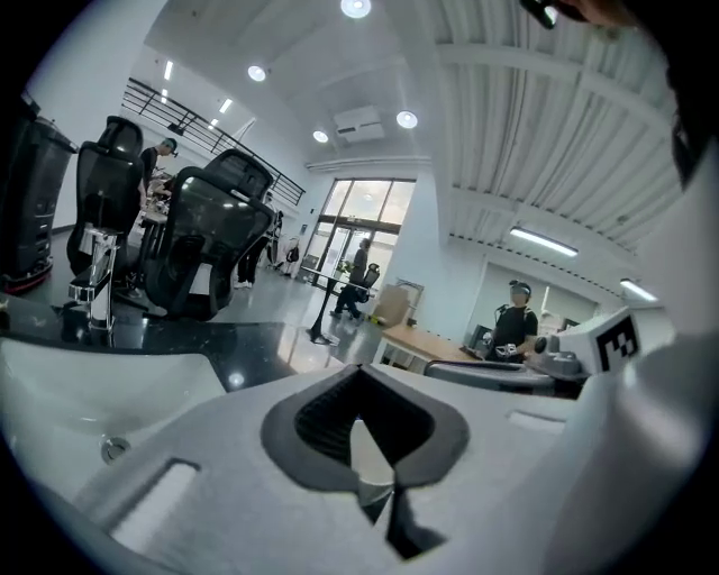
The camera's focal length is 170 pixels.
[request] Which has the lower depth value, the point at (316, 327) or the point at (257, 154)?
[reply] The point at (316, 327)
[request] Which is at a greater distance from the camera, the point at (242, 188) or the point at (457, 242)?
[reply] The point at (457, 242)
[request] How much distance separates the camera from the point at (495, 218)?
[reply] About 2.33 m
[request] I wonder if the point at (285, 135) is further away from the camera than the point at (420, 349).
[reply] Yes
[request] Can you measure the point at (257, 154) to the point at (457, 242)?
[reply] About 6.01 m
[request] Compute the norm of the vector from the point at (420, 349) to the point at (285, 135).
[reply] About 6.55 m
